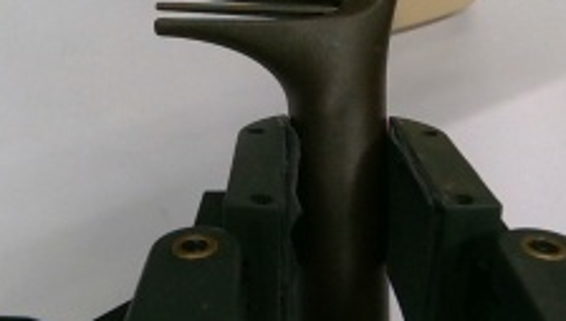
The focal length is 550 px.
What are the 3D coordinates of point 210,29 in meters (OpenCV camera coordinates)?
(-0.012, -0.023, 0.096)

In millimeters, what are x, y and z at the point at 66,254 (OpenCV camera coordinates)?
(-64, 28, 165)

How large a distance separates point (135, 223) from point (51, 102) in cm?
5.5

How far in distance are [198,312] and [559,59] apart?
0.241 m

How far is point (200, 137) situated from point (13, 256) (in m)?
0.069

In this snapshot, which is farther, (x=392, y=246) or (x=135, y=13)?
(x=135, y=13)

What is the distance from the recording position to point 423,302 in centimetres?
8.0

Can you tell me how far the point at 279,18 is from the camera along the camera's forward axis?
96 millimetres

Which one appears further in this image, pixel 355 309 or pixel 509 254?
pixel 355 309

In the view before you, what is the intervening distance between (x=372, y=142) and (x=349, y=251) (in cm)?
2.0

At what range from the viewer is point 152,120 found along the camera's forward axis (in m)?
0.194

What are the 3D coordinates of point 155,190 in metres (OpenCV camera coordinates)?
(-0.041, 0.010, 0.181)

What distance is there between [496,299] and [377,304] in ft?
0.084

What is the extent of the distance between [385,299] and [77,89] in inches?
5.65

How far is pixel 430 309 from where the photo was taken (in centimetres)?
7.9

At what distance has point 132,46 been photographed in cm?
21.0

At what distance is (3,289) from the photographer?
0.157m

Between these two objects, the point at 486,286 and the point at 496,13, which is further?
the point at 496,13

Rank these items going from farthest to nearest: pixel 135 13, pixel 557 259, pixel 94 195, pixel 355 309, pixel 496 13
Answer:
pixel 496 13, pixel 135 13, pixel 94 195, pixel 355 309, pixel 557 259

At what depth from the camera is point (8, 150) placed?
7.06 inches

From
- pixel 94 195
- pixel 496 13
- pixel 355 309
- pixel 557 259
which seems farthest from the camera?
pixel 496 13

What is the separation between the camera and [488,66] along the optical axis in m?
0.237

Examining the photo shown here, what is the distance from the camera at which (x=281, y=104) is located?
0.208m
